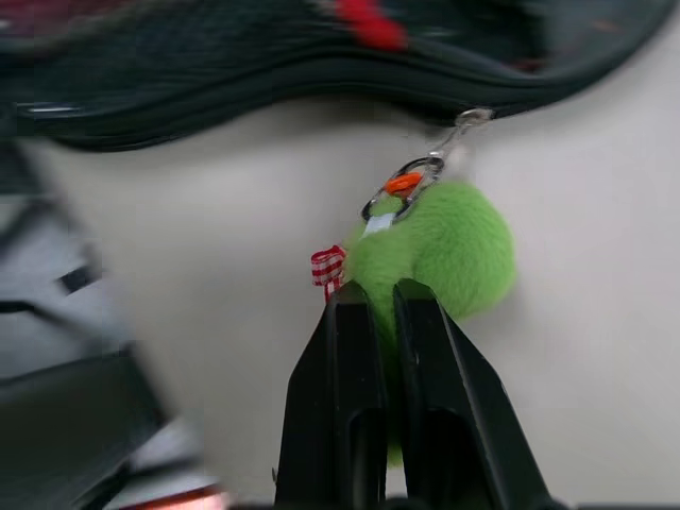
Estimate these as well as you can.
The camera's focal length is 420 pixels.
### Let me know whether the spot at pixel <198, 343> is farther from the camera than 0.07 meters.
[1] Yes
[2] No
[1] Yes

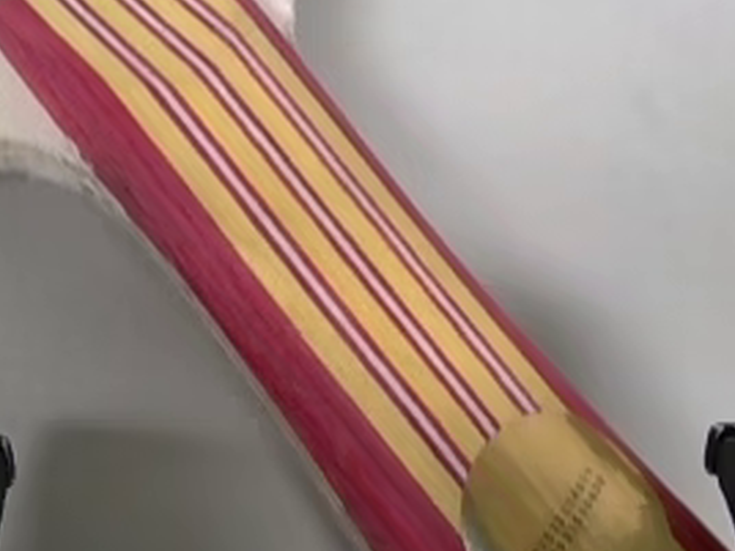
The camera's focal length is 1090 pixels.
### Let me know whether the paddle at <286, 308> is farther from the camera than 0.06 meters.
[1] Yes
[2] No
[1] Yes

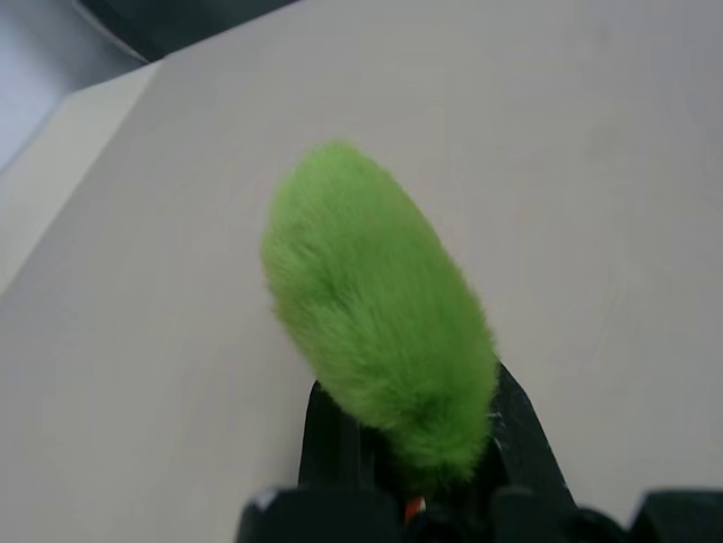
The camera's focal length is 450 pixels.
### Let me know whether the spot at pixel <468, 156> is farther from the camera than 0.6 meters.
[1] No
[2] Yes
[1] No

